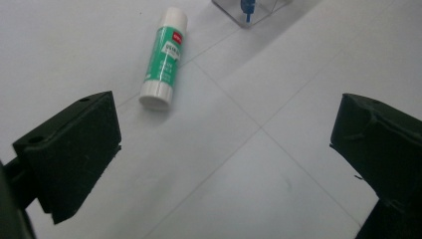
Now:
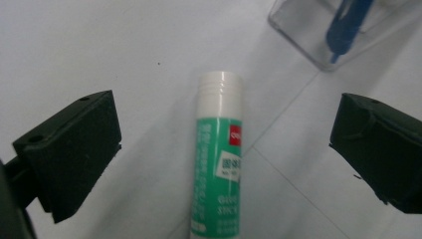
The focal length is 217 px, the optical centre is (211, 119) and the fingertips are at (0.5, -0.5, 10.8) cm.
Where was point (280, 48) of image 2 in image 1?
[217, 14]
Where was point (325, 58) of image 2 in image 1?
[244, 20]
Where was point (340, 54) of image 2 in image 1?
[250, 13]
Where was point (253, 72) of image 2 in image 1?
[198, 23]
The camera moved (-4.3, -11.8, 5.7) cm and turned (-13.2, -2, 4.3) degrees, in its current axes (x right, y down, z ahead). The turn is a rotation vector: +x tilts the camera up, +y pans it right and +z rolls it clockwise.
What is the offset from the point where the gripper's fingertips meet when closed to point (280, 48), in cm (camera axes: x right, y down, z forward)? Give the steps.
Match in image 1: (217, 14)
Lens distortion: small
Corrected for the turn = (217, 14) rotated by (13.2, 2, -4.3) degrees = (215, -57)
Disparity in y = -57 - 48 = -105 px
Pixels from centre = -57 - 119 = -176 px
Depth = (focal length × move down - pixels from centre × move ahead) / disparity = (217 × (-11.8) - (-176) × 5.7) / (-105) = (-2560.6 - (-1003.2)) / (-105) = -1557.4 / (-105) = 14.8 cm
Right of the camera = (x - centre x) × depth / focal length = (280 - 211) × 14.8 / 217 = 4.7 cm
Down from the camera = (y - centre y) × depth / focal length = (48 - 119) × 14.8 / 217 = -4.8 cm
Offset = (right, down, depth) - fingertips = (4.7, -4.8, 14.8) - (0.5, -0.5, 10.8) = (4.2, -4.3, 4.0) cm
Between the fingers? no
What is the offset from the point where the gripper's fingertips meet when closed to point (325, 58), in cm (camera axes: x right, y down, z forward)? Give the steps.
Match in image 1: (244, 20)
Lens distortion: small
Corrected for the turn = (244, 20) rotated by (13.2, 2, -4.3) degrees = (247, -53)
Disparity in y = -53 - 58 = -111 px
Pixels from centre = -53 - 119 = -172 px
Depth = (focal length × move down - pixels from centre × move ahead) / disparity = (217 × (-11.8) - (-172) × 5.7) / (-111) = (-2560.6 - (-980.4)) / (-111) = -1580.2 / (-111) = 14.2 cm
Right of the camera ≈ 7.6 cm
Down from the camera ≈ -4.1 cm
Offset = (right, down, depth) - fingertips = (7.6, -4.1, 14.2) - (0.5, -0.5, 10.8) = (7.1, -3.6, 3.4) cm
Between the fingers? no
